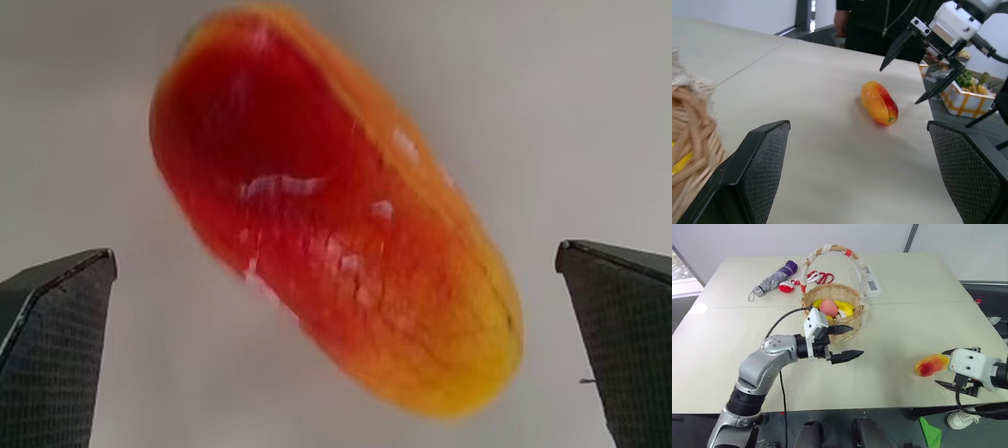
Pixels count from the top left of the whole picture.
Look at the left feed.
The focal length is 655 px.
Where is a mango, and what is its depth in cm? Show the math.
Position in the image: (336, 276)
Edge pixels: (271, 294), (418, 130)
Apparent size = √((418 - 271)² + (294 - 130)²) = 220 px
Actual size ≈ 4.6 cm
Depth = focal length × actual size / apparent size = 655 × 4.6 / 220 = 13.7 cm
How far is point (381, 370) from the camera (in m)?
0.141
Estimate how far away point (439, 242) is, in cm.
13.1
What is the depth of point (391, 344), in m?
0.138
